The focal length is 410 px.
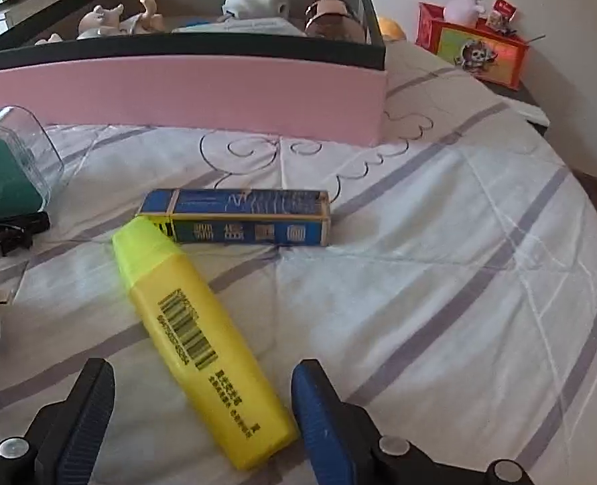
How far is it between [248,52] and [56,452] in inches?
7.63

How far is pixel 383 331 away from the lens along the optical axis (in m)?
0.142

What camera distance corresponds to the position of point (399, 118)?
0.249m

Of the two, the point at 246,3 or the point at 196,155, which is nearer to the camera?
the point at 196,155

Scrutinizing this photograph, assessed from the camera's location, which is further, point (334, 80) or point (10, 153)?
point (334, 80)

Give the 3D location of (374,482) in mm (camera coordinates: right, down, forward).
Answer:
(17, 44, 68)

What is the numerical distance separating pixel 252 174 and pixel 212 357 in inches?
4.29

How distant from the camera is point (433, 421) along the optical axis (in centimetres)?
12.0

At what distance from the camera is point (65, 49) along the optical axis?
0.197 m

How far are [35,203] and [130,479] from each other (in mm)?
132

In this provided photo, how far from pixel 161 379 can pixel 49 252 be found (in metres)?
0.083

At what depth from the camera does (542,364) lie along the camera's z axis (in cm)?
13.5

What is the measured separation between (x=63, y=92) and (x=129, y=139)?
60mm

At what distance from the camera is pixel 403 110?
0.256 m

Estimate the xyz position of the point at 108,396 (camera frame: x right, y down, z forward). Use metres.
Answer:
(-0.051, 0.043, 0.100)

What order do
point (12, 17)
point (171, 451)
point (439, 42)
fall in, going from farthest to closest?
point (439, 42), point (12, 17), point (171, 451)

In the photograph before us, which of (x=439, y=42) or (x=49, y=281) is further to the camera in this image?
(x=439, y=42)

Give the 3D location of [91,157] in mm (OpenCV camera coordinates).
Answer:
(-113, -49, 205)

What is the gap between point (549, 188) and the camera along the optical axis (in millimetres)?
213

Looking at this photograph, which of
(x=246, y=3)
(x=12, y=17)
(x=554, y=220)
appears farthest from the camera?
(x=12, y=17)

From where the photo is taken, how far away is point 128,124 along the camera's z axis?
0.757 feet

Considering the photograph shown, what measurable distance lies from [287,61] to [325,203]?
82mm

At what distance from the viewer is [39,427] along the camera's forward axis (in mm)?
72
